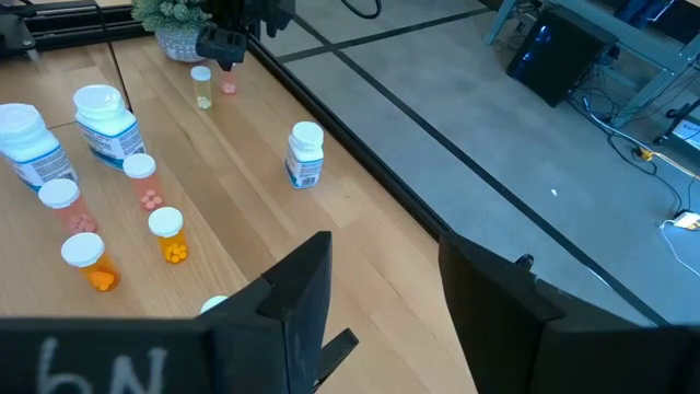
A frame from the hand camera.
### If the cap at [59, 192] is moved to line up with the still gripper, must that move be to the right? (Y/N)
Y.

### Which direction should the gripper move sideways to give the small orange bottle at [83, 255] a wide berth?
Right.

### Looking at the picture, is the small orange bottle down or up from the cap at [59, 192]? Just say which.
Down.

